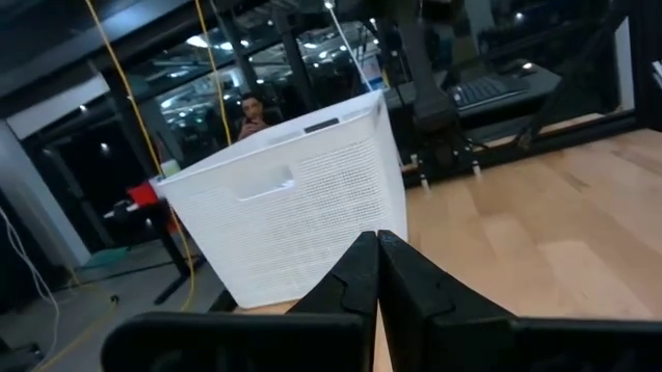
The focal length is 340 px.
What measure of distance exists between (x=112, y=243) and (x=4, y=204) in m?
1.08

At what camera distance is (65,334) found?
267.6 cm

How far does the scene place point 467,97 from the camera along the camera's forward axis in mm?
1018

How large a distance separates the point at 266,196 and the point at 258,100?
311.5 centimetres

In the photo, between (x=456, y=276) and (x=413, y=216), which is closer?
(x=456, y=276)

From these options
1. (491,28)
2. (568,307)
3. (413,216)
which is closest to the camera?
(568,307)

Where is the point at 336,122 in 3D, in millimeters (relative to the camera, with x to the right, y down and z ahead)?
(11, -135, 717)

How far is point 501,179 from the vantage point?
0.61 metres

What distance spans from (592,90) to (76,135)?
15.336ft

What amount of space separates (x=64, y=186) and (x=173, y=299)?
250.6 cm

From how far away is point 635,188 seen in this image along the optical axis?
0.44 metres

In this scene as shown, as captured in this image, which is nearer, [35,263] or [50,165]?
[35,263]

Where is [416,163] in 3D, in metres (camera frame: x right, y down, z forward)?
(0.216, -0.056, 0.853)

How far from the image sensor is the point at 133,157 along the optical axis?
3846mm

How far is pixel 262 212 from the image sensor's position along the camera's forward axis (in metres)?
0.42

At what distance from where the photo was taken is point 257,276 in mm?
461

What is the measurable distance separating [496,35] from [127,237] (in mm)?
4592

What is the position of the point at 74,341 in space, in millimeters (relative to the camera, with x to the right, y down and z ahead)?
(-1935, 1172, 2519)

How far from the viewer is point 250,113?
318.1 centimetres

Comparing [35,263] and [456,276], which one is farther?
[35,263]

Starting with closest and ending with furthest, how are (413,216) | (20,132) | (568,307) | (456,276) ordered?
(568,307), (456,276), (413,216), (20,132)

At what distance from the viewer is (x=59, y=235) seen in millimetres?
3918

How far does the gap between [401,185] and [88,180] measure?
4.47 metres
